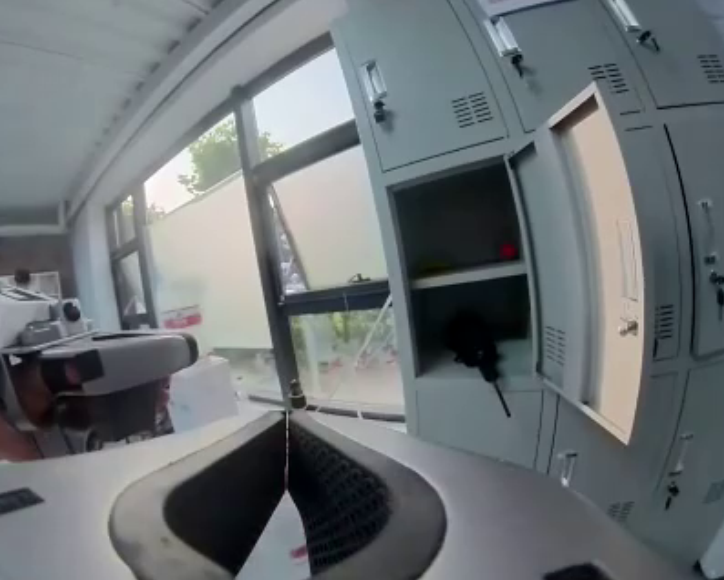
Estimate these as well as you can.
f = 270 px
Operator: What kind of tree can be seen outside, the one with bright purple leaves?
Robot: Its leaves are green, not purple.
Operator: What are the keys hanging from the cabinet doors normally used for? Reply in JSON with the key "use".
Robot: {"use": "locking and unlocking the doors"}
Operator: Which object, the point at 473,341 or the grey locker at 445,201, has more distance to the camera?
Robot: the grey locker
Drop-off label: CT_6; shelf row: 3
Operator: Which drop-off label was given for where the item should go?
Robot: The drop-off label given is CT_6.
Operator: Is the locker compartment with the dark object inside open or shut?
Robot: It is open, with its door swung out to the right.
